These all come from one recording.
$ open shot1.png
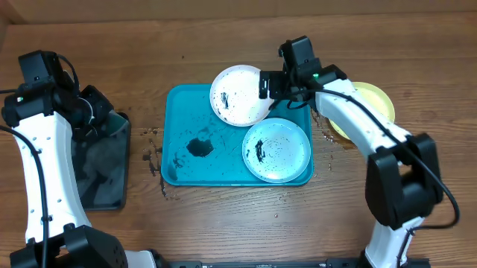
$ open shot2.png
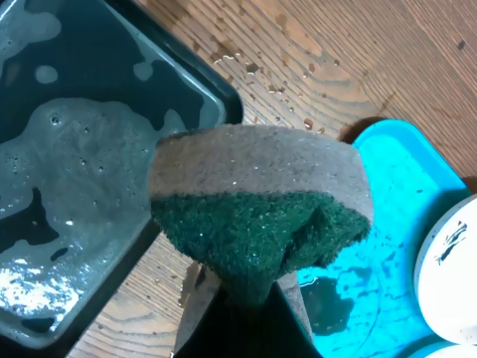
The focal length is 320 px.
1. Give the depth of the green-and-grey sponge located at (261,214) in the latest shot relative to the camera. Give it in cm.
6.7 cm
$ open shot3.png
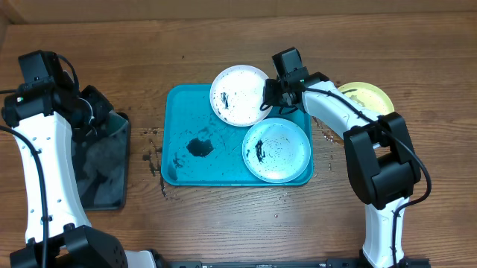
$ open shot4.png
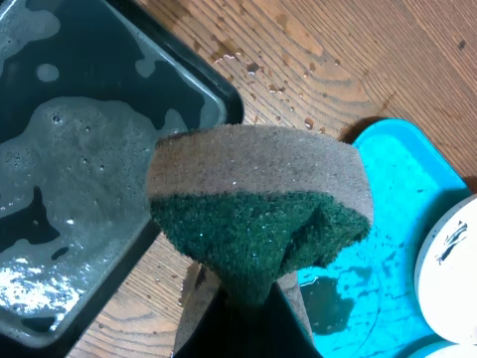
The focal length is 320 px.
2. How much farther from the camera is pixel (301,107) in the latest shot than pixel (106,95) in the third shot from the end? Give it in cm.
4.3 cm
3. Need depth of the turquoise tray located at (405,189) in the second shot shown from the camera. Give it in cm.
32.8 cm
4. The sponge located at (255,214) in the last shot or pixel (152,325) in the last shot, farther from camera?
pixel (152,325) in the last shot
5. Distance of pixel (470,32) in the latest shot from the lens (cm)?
32.3 cm
